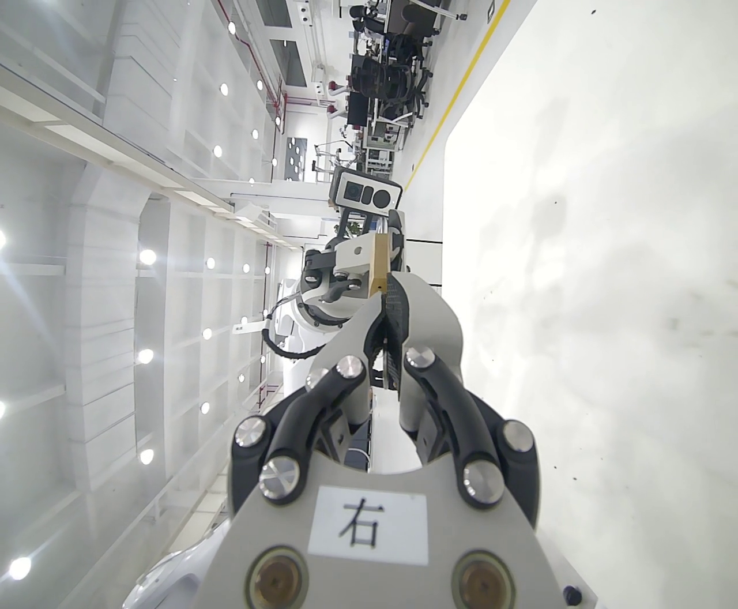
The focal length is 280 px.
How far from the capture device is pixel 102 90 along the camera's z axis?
2645 mm

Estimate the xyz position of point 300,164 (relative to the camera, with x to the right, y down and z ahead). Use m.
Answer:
(-1.791, -3.000, 6.560)

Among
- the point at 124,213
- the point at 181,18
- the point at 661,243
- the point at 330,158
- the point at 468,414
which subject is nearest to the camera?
the point at 468,414

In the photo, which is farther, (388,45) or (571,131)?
(388,45)

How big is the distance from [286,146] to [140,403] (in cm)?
596.9

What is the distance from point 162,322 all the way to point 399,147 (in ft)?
16.778

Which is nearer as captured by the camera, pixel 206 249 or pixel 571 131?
pixel 571 131

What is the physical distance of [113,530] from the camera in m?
2.920

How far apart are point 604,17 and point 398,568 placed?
37.6 centimetres

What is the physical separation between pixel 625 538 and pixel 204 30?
6.319 m

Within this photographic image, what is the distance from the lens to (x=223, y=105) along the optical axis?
4.656 metres

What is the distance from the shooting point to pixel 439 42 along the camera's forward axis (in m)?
3.411

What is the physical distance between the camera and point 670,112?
6.43 inches

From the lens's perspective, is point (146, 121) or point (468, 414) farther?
point (146, 121)

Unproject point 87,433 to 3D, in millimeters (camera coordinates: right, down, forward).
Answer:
(-3229, 1632, 2716)

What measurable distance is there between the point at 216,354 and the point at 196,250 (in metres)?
2.041

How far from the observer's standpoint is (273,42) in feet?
18.953

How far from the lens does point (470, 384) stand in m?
0.469

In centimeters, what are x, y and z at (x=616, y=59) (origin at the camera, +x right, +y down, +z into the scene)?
(19.2, -18.4, 20.2)

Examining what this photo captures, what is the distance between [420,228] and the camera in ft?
12.935

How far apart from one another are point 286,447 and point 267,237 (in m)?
7.060

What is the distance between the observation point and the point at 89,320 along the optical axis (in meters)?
2.759

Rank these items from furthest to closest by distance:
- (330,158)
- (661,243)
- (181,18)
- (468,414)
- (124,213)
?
(330,158) → (181,18) → (124,213) → (661,243) → (468,414)
